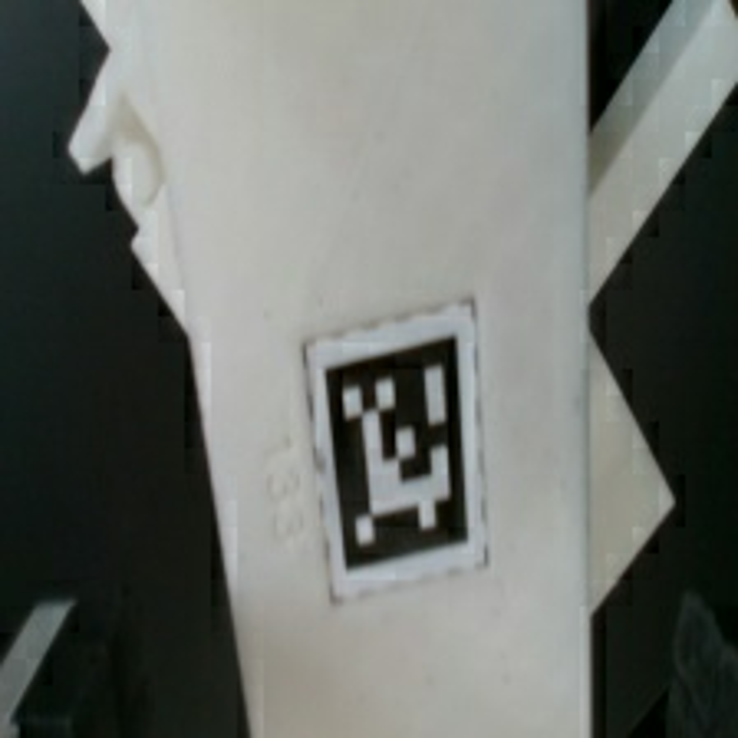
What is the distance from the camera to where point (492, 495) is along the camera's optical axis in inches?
3.12

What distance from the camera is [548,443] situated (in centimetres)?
7.8

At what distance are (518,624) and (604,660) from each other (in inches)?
9.49

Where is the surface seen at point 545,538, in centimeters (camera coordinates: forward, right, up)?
(8.1, 2.6, -1.5)

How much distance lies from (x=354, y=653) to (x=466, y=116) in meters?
0.049

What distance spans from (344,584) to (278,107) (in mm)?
41

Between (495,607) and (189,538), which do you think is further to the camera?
(189,538)

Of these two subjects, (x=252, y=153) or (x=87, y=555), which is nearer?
(x=252, y=153)

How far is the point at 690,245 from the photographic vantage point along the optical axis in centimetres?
24.3

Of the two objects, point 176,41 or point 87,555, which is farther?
point 87,555

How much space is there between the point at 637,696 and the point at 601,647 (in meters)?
0.031

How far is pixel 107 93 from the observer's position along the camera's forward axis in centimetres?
9.9

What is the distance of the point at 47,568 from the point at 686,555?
0.334 meters

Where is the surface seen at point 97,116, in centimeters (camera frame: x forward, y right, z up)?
(10.1, -5.3, 2.7)

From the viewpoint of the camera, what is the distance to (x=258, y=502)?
79 mm

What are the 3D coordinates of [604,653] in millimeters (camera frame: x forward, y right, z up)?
(288, 127, -90)

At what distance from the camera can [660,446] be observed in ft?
0.864

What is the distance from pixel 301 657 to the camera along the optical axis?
84 millimetres

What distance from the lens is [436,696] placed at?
8.5 centimetres

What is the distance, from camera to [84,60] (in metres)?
0.226

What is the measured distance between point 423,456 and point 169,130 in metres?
0.043
